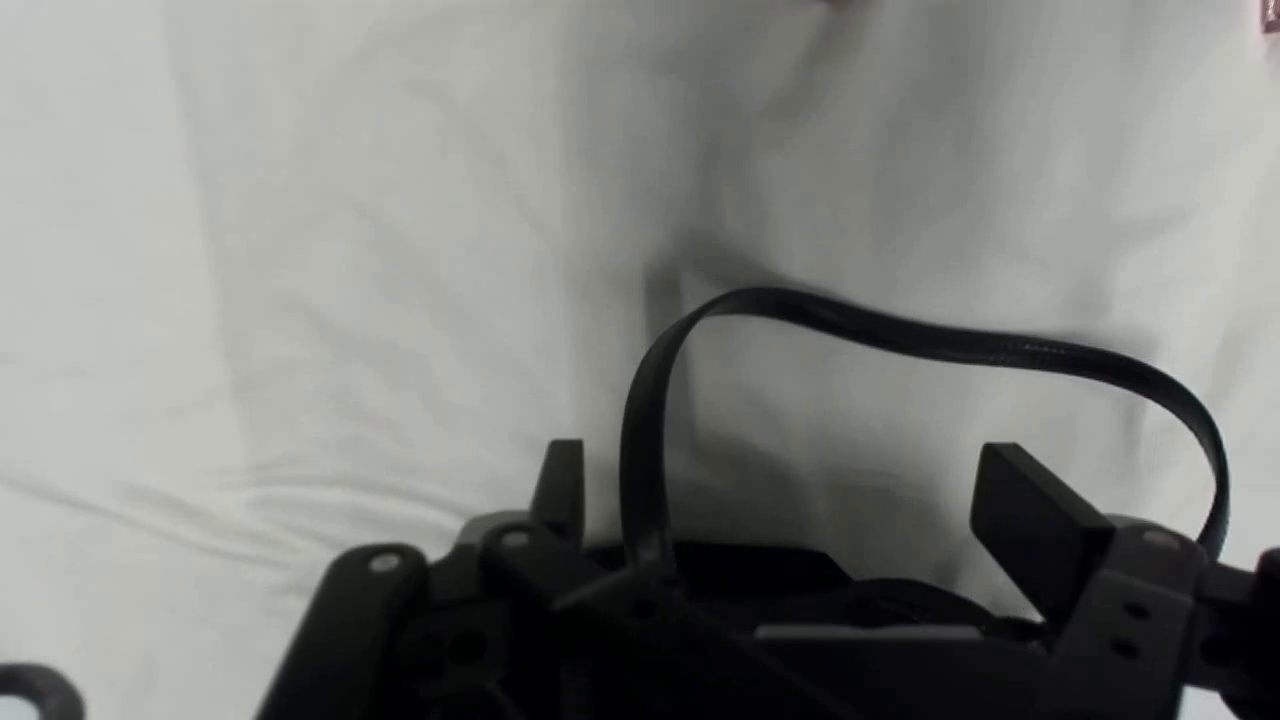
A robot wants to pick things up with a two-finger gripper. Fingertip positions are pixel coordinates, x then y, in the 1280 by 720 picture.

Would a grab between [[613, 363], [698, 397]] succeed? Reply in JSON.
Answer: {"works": true}

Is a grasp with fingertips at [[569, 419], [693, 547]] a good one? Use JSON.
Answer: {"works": true}

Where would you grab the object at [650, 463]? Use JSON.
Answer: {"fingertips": [[575, 456], [716, 415]]}

